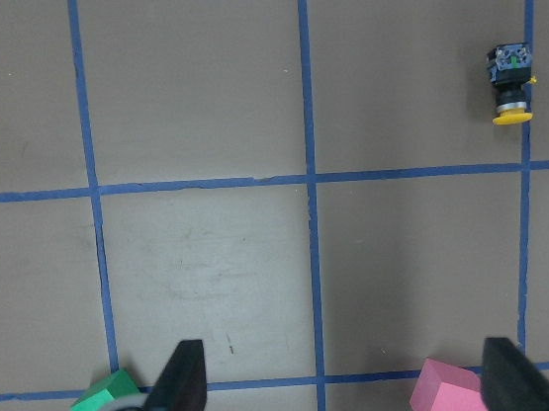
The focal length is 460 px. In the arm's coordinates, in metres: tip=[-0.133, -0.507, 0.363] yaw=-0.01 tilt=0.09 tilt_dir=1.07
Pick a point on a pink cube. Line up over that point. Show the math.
Pink cube: pixel (445, 400)
Spot straight below the gripper: (313, 228)
Offset right in the image ≈ 0.135 m
Offset up in the image ≈ -0.179 m
Image right, in the arm's axes = (cos(yaw), sin(yaw)) = (cos(-0.01), sin(-0.01)) = (1.000, -0.010)
Image up, in the arm's axes = (-sin(yaw), cos(yaw)) = (0.010, 1.000)
Move = offset right * image right + offset up * image up = 0.135 * (1.000, -0.010) + (-0.179) * (0.010, 1.000) = (0.133, -0.180) m
Goal = tip + move = (-0.133, -0.507) + (0.133, -0.180) = (0.000, -0.687) m
Length of the move = sqrt(0.133^2 + (-0.180)^2) = 0.224 m
Lined up to begin with (within 0.02 m)? 0.224 >= 0.02, so no
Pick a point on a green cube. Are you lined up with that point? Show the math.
Green cube: pixel (118, 385)
Spot straight below the gripper: (313, 228)
Offset right in the image ≈ -0.219 m
Offset up in the image ≈ -0.169 m
Image right, in the arm's axes = (cos(yaw), sin(yaw)) = (cos(-0.01), sin(-0.01)) = (1.000, -0.010)
Image up, in the arm's axes = (-sin(yaw), cos(yaw)) = (0.010, 1.000)
Move = offset right * image right + offset up * image up = -0.219 * (1.000, -0.010) + (-0.169) * (0.010, 1.000) = (-0.221, -0.167) m
Goal = tip + move = (-0.133, -0.507) + (-0.221, -0.167) = (-0.354, -0.674) m
Length of the move = sqrt((-0.221)^2 + (-0.167)^2) = 0.277 m
Lined up (within 0.02 m)? 0.277 >= 0.02, so no
